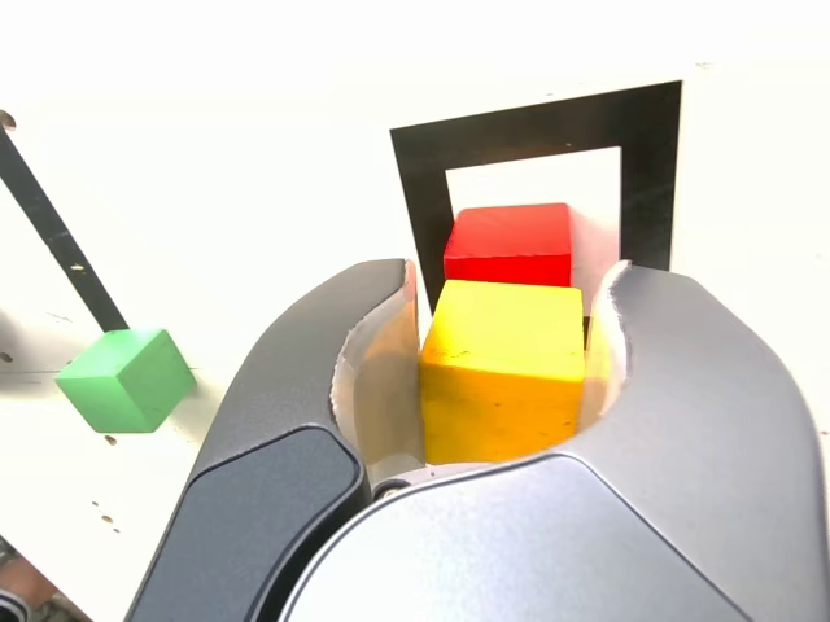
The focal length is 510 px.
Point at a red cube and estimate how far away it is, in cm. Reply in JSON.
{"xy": [510, 242], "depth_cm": 16.5}
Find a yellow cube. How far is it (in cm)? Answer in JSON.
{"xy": [505, 371], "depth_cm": 11.5}
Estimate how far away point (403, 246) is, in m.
0.211
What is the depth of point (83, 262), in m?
0.255
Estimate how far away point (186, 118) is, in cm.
20.0
